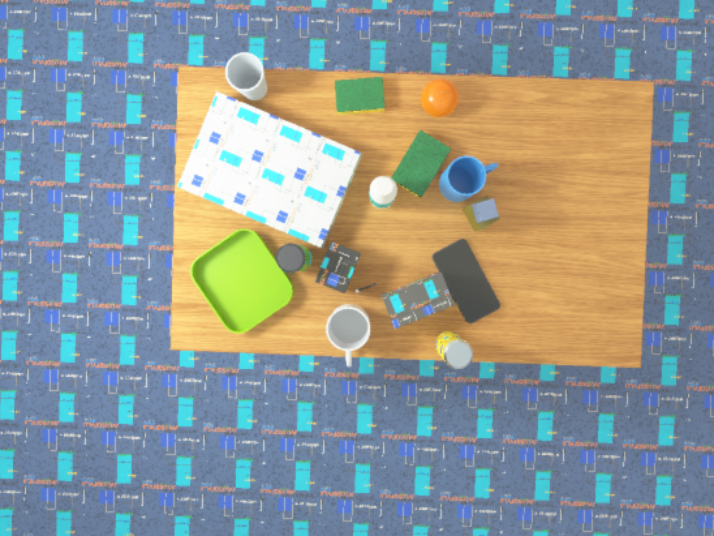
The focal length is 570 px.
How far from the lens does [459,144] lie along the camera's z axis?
3.755ft

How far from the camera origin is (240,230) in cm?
112.6

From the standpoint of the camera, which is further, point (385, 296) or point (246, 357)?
point (246, 357)

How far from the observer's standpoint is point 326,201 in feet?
3.604

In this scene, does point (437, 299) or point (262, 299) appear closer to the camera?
point (437, 299)

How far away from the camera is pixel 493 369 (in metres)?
1.802

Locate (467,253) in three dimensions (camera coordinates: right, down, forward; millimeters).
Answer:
(220, -29, 1139)

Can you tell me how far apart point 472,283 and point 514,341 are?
14.5cm

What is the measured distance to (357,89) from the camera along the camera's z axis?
1119 millimetres

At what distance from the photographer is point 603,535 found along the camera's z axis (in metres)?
1.801

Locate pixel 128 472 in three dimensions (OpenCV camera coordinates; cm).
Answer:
(-73.3, 65.6, 182.8)

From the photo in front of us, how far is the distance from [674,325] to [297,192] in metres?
1.350

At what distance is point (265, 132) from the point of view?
43.27 inches

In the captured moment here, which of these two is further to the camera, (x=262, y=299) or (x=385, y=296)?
(x=262, y=299)

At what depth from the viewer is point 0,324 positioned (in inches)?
72.07

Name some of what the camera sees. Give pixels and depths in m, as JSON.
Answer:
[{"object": "phone", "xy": [465, 281], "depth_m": 1.139}, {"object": "mug", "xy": [464, 178], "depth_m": 1.141}, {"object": "sponge", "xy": [420, 163], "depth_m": 1.119}]

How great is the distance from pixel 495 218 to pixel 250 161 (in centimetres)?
48.1

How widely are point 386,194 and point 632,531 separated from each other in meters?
1.501
